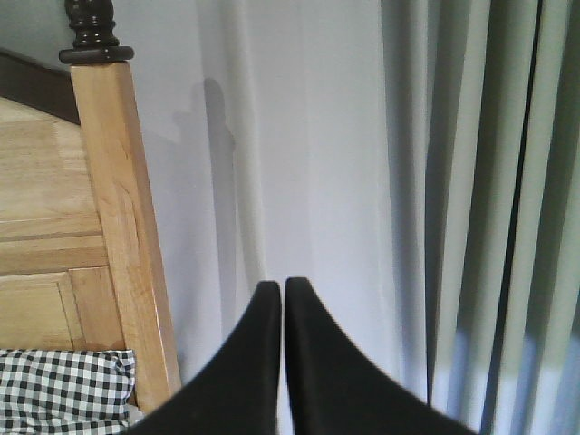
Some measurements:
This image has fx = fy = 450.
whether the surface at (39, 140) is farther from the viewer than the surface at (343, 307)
nope
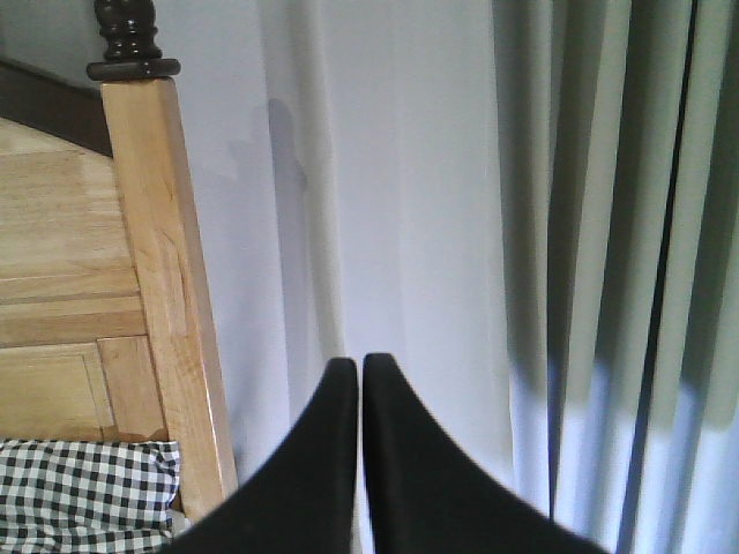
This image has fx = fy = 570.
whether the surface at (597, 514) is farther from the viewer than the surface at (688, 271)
yep
